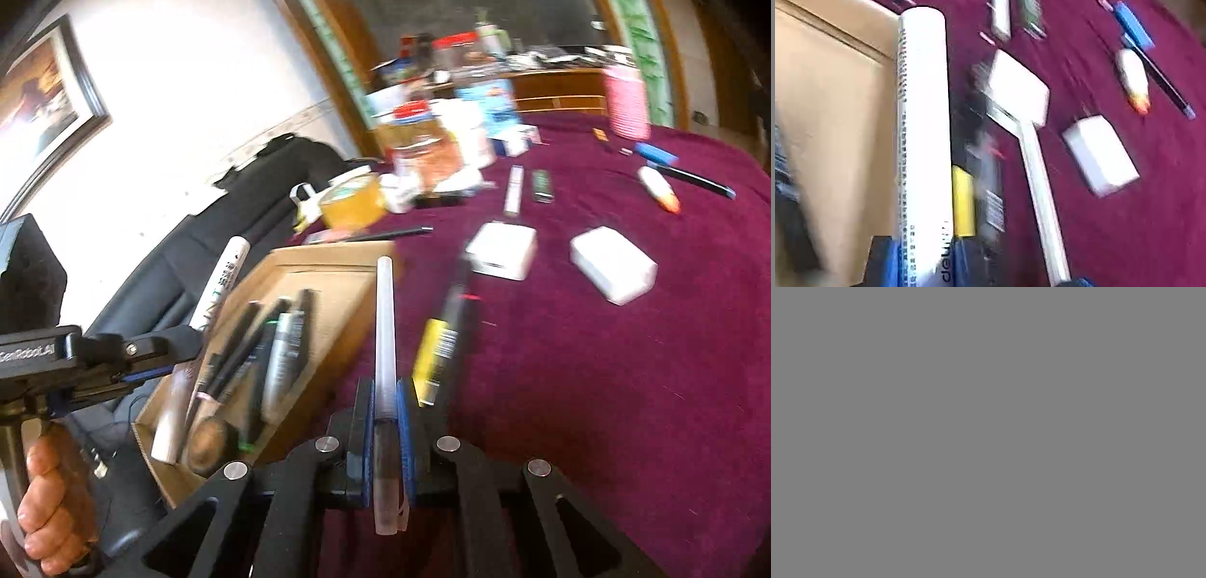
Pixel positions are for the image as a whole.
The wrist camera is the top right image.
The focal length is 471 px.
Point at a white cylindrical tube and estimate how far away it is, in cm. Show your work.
Position in the image: (924, 192)
Endpoints: (900, 255), (950, 253)
Size in pixels = sqrt((950 - 900)^2 + (255 - 253)^2) = 50 px
Real size: about 1.3 cm
Depth = focal length * real size / size in pixels = 471 * 1.3 / 50 = 12.2 cm
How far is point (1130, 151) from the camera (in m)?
0.456
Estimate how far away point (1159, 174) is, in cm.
46.9
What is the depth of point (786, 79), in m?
0.262
